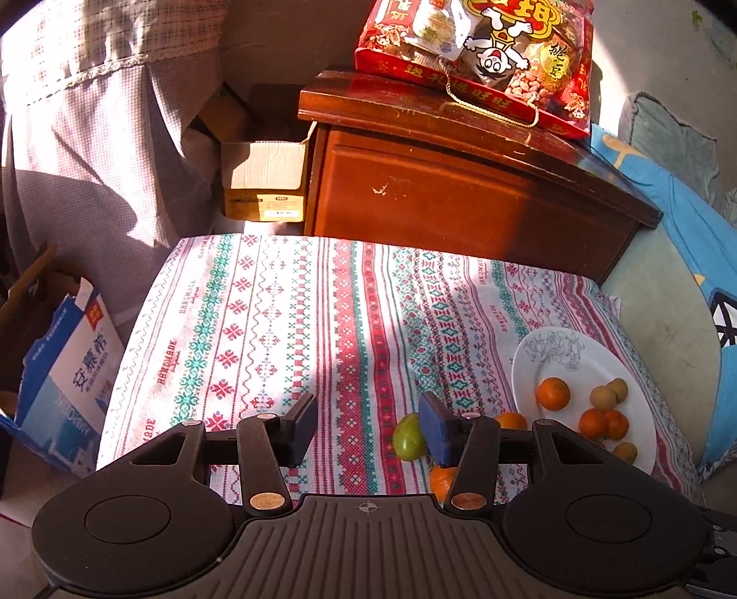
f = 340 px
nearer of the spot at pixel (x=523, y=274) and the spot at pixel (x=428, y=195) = The spot at pixel (x=428, y=195).
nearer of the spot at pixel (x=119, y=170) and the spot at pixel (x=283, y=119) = The spot at pixel (x=119, y=170).
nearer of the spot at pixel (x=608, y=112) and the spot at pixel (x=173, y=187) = The spot at pixel (x=173, y=187).
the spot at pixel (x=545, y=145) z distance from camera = 13.3 inches.
